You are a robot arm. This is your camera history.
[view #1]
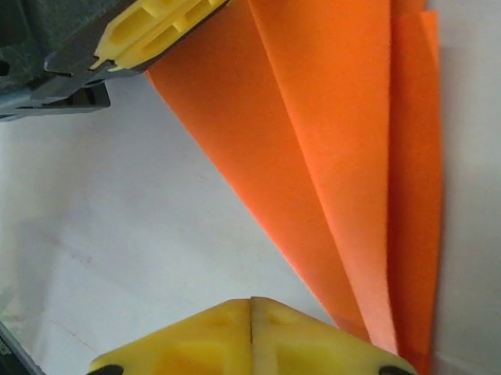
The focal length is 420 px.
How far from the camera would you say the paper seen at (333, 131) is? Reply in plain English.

9.8 centimetres.

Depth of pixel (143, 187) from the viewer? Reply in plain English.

Approximately 16.2 centimetres.

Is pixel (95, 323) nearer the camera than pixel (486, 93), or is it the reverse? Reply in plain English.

Going with pixel (486, 93).

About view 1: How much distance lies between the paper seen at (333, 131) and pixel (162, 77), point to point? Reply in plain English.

Roughly 6.9 centimetres.

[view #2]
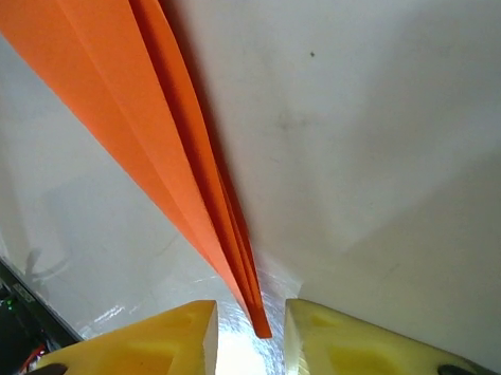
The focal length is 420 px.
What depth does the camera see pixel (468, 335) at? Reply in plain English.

Pixel (468, 335) sits about 6.3 centimetres away.

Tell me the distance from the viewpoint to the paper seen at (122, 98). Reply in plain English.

The depth is 9.4 centimetres.

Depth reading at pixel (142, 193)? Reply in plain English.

12.2 centimetres from the camera.

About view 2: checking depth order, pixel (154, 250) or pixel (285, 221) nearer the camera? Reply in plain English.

The closer one is pixel (285, 221).

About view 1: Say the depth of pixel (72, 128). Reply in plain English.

Roughly 19.2 centimetres from the viewpoint.

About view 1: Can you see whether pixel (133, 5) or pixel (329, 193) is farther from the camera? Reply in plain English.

Pixel (329, 193) is the farther one.

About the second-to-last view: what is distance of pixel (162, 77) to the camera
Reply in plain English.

The camera is 14.0 centimetres from pixel (162, 77).

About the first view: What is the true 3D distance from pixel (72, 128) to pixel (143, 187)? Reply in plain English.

I get 5.8 centimetres.

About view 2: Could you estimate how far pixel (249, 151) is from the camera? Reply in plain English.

I'd say 8.0 centimetres.

